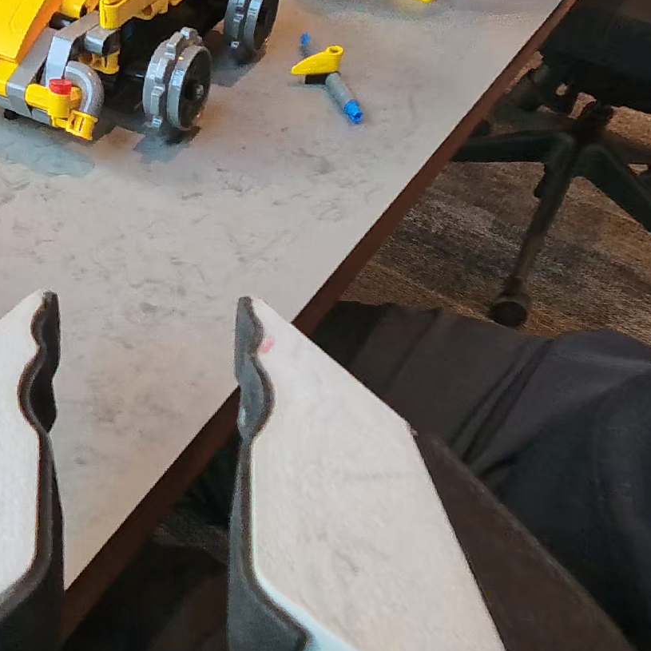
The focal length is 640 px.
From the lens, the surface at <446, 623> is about 0.07 m away.
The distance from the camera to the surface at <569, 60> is 1.21 m.
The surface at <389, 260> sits 1.36 m from the camera.
